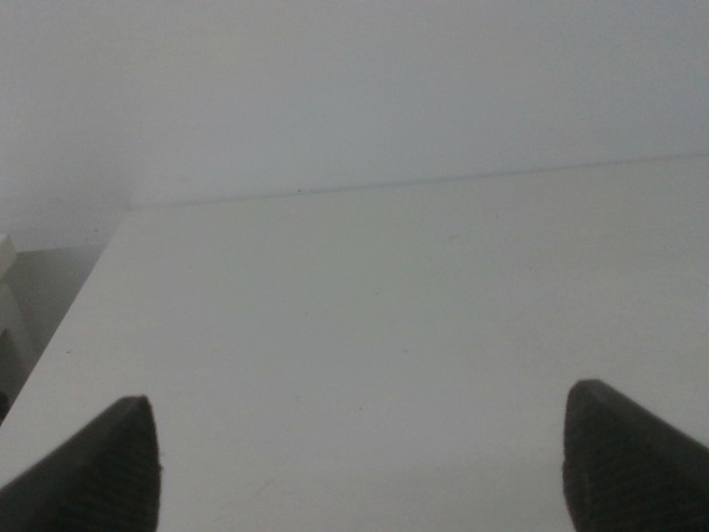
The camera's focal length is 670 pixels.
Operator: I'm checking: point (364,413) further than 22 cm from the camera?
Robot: Yep.
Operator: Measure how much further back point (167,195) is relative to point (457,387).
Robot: 26.9 cm.
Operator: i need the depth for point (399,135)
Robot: 62.2 cm.
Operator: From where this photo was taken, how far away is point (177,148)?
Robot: 62.4 cm.
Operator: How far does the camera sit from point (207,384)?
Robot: 40.4 cm.
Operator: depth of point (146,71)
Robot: 58.9 cm.
